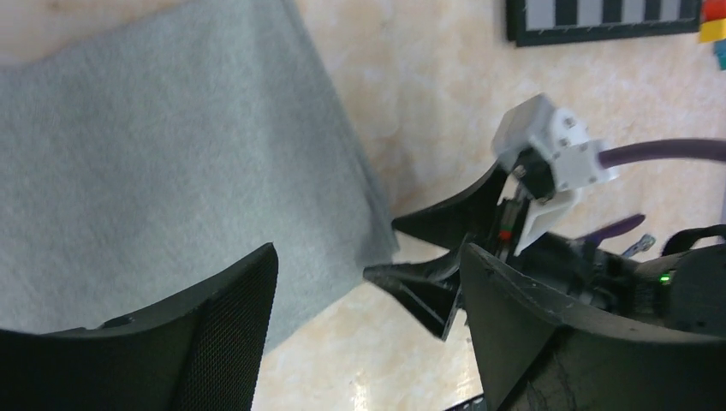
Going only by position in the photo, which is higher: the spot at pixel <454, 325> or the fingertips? The fingertips.
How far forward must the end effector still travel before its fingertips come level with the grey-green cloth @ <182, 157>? 10.7 cm.
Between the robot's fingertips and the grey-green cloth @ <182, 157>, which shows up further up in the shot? The grey-green cloth @ <182, 157>.
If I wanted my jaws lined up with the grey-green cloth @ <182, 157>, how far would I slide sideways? 12.9 cm to the left.
